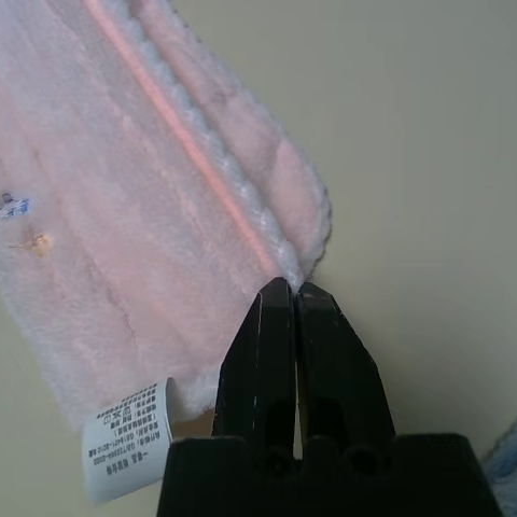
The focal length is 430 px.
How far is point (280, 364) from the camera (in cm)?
9.0
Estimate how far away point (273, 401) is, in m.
0.08
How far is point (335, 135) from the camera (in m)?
0.18
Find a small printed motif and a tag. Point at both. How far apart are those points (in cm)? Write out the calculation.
Small printed motif: at (10, 205), depth ≈ 15.1 cm
Tag: at (128, 436), depth ≈ 10.6 cm
Offset across the image ≈ 8.4 cm
Depth offset = 15.1 - 10.6 = 4.5 cm
Straight-line distance = sqrt(offset across the image^2 + depth offset^2) = sqrt(8.4^2 + 4.5^2) = 9.5 cm
